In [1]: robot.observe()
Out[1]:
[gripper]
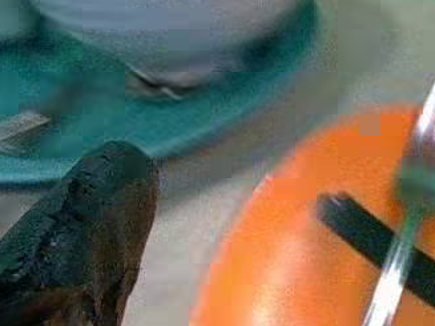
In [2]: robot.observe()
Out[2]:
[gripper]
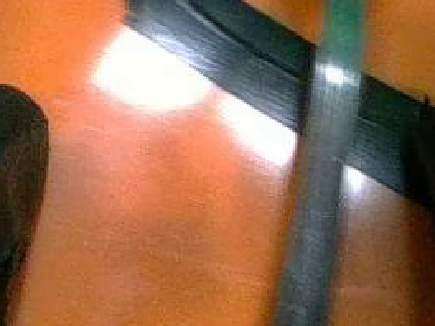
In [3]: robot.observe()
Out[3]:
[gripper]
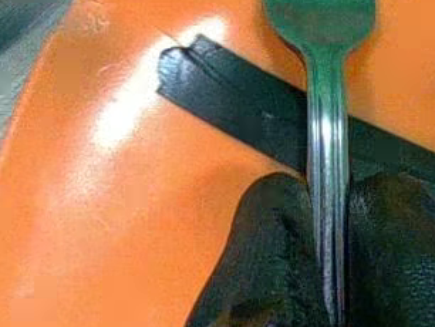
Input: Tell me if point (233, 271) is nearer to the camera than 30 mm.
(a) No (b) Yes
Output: (a)
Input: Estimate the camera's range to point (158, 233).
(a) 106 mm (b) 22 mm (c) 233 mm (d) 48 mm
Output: (a)
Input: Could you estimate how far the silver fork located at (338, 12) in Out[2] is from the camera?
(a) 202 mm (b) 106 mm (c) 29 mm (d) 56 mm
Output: (b)
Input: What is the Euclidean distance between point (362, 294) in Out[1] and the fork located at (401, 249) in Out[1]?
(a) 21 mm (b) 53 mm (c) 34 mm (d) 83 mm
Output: (a)
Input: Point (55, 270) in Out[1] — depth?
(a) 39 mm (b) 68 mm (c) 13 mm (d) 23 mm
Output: (b)
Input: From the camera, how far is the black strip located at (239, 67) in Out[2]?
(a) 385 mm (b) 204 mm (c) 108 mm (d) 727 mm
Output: (c)
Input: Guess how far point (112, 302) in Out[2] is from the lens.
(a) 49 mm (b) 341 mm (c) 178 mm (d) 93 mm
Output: (d)
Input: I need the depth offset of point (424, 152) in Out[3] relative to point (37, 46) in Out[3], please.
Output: -26 mm.
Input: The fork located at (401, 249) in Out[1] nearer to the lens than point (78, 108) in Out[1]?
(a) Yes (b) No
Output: (a)
